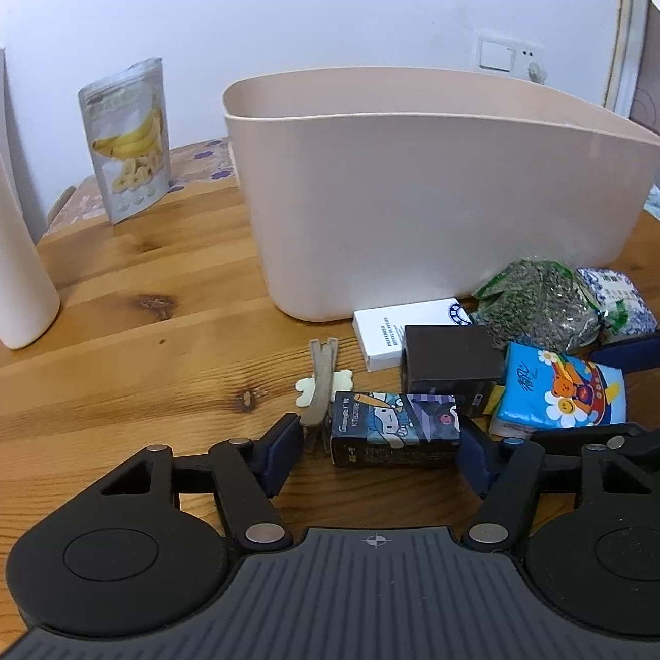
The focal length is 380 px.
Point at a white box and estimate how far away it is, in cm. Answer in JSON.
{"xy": [380, 333], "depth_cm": 19.3}
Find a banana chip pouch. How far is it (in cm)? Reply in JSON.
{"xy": [130, 147], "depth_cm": 28.4}
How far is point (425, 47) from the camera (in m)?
0.502
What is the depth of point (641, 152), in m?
0.172
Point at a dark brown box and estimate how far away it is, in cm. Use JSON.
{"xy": [450, 358], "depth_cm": 15.9}
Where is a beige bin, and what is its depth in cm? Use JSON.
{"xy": [429, 203], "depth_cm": 16.2}
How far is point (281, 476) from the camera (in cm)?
11.2
